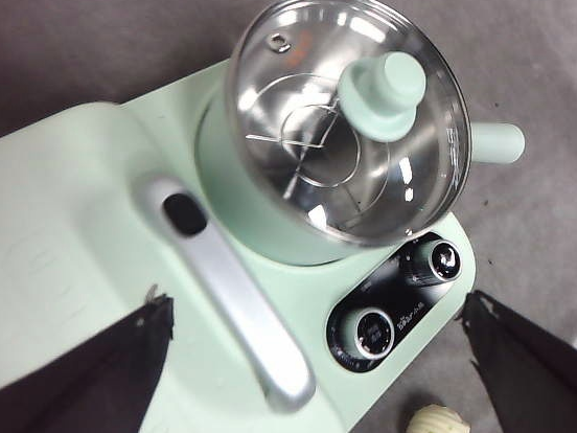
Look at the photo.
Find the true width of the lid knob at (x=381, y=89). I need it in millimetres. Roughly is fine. 44 mm
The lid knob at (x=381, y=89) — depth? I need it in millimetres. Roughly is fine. 241 mm
